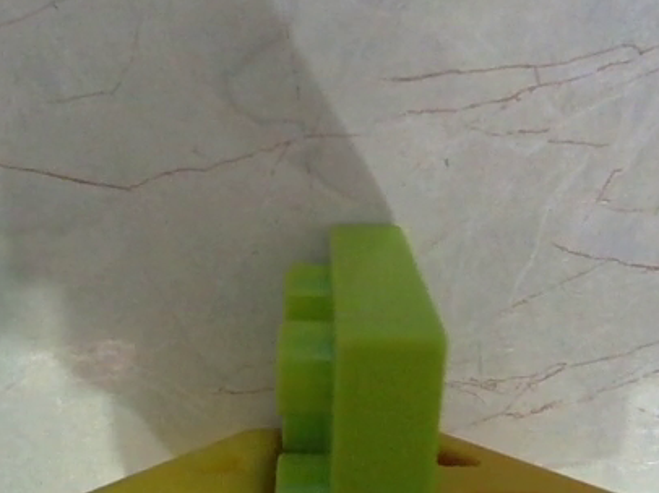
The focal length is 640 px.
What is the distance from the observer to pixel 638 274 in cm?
8.9

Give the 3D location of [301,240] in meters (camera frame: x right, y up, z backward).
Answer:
(-0.004, 0.001, -0.084)

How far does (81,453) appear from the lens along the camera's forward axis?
94 mm

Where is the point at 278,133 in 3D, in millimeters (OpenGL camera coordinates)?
(-6, 14, -80)

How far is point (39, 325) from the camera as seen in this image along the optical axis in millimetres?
87

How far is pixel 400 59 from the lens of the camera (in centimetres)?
7.7

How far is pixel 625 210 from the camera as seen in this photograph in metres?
0.085

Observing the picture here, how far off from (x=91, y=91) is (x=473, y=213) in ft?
0.166

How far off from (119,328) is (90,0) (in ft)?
0.139

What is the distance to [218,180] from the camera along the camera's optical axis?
0.081 meters

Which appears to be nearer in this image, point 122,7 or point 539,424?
point 122,7

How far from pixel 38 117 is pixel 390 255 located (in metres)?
0.046

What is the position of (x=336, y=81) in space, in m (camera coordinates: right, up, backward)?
(0.001, 0.020, -0.078)

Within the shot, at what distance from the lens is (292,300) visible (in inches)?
3.05

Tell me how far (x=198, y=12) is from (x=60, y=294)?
4.1 cm

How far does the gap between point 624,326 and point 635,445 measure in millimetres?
21

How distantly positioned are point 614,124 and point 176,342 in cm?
6.5

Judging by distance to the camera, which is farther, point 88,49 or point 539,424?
point 539,424

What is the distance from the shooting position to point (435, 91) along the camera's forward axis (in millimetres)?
79

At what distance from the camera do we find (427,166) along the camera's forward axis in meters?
0.082
